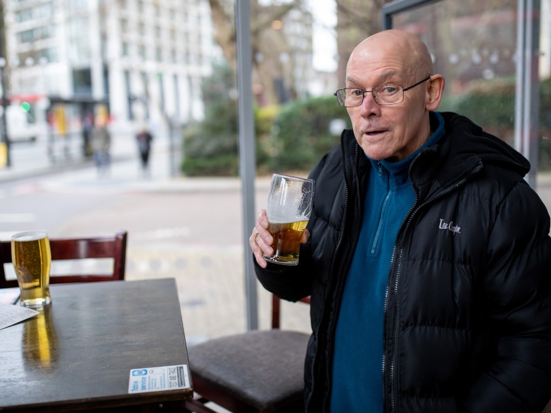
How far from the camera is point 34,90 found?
11.8 feet

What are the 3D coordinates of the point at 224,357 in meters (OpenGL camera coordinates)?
(-0.19, -0.58, -2.19)

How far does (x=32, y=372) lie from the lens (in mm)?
1220

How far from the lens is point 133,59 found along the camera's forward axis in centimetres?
435

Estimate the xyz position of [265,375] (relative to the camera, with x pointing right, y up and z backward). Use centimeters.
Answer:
(-4, -61, -205)

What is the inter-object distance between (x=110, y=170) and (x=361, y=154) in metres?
3.75

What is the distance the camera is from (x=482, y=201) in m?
1.38

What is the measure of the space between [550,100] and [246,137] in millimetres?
6247

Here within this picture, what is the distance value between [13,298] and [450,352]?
1.27m

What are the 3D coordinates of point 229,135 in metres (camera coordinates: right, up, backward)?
(-0.55, 0.85, -6.89)

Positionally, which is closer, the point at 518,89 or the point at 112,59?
the point at 518,89

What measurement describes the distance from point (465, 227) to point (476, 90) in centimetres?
677

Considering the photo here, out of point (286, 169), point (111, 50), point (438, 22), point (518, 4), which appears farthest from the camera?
point (286, 169)

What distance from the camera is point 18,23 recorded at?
3557mm

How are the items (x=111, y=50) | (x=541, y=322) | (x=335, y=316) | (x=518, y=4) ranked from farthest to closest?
(x=111, y=50), (x=518, y=4), (x=335, y=316), (x=541, y=322)

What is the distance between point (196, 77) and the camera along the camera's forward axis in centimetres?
530

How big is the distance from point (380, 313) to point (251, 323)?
1769 mm

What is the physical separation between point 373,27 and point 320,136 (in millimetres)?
3766

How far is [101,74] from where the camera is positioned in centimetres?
407

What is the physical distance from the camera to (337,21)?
421cm

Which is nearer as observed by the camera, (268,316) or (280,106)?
(268,316)

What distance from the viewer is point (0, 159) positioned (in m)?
3.49

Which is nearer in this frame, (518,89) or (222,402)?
(222,402)
